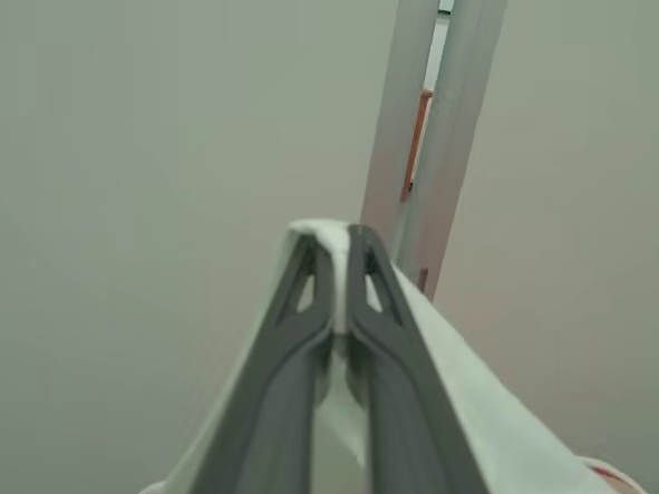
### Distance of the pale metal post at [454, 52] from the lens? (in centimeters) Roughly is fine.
40 cm.

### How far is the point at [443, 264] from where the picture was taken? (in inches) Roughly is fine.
Maybe 18 in.

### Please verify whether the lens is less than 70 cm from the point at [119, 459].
Yes.

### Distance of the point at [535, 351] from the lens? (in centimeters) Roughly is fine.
51 cm.

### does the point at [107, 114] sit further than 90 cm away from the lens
No.

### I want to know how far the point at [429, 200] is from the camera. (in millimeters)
Roughly 439 mm from the viewpoint.

